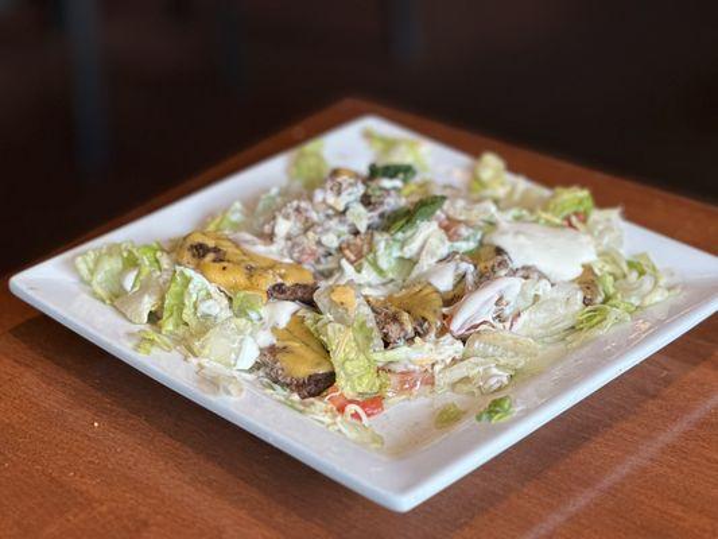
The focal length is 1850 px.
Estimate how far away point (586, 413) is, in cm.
77.6
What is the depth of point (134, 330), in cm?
78.9
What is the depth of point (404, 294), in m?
0.81
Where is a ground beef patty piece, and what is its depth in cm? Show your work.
Location: (290, 382)
Edges: (259, 360), (325, 390)
Apparent size = sqrt((325 - 259)**2 + (390 - 360)**2) = 72 px
Physical size ~ 3.0 cm
Distance = focal length * physical size / apparent size = 1850 * 3.0 / 72 = 77.1 cm
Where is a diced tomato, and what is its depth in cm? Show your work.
Location: (363, 404)
Edges: (328, 398), (383, 408)
Apparent size = sqrt((383 - 328)**2 + (408 - 398)**2) = 56 px
Physical size ~ 2.3 cm
Distance = focal length * physical size / apparent size = 1850 * 2.3 / 56 = 76.0 cm
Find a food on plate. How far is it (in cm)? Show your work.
Location: (383, 284)
Edges: (100, 297), (658, 272)
Apparent size = sqrt((658 - 100)**2 + (297 - 272)**2) = 559 px
Physical size ~ 24.6 cm
Distance = focal length * physical size / apparent size = 1850 * 24.6 / 559 = 81.4 cm
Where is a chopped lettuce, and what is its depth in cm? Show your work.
Location: (349, 340)
Edges: (332, 286), (367, 395)
Apparent size = sqrt((367 - 332)**2 + (395 - 286)**2) = 114 px
Physical size ~ 4.8 cm
Distance = focal length * physical size / apparent size = 1850 * 4.8 / 114 = 77.9 cm
